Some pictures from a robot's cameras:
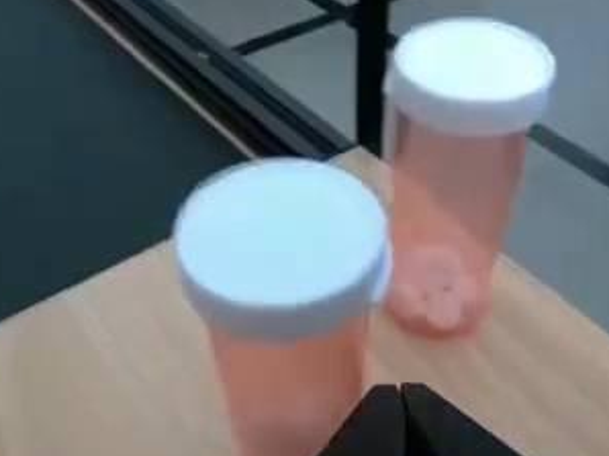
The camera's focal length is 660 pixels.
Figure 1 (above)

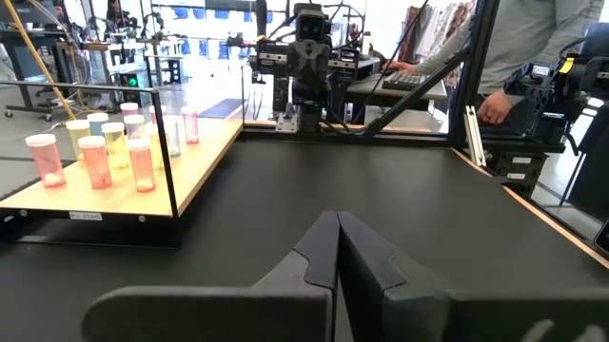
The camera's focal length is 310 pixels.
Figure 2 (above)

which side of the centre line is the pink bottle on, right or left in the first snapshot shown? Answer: right
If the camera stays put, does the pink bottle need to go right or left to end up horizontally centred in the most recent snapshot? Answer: right
